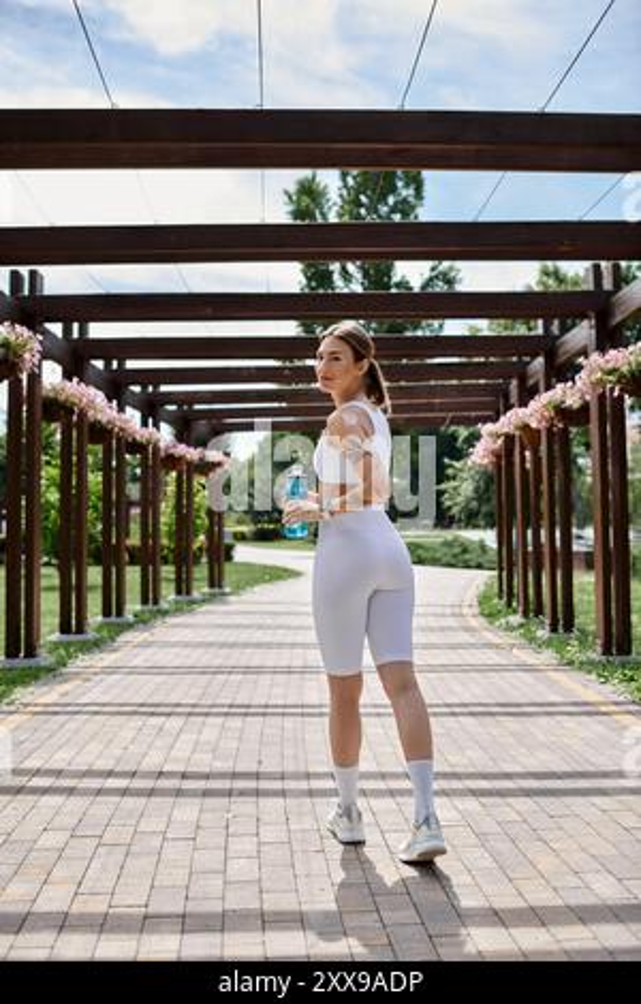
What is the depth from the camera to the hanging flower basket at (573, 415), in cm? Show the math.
Opposite edges: (557, 421), (589, 414)
Physical span across the line of sight ≈ 33.1 cm
Span in the image = √((589 − 557)² + (421 − 414)²) = 33 px
Focal length ≈ 1050 px
Depth = focal length × physical span ÷ span in the image = 1050 × 33.1 ÷ 33 = 1053.2 cm
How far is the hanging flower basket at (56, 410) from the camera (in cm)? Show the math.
Opposite edges: (42, 413), (74, 413)
Physical span across the line of sight ≈ 31.1 cm
Span in the image = 74 − 42 = 32 px
Depth = focal length × physical span ÷ span in the image = 1050 × 31.1 ÷ 32 = 1020.5 cm
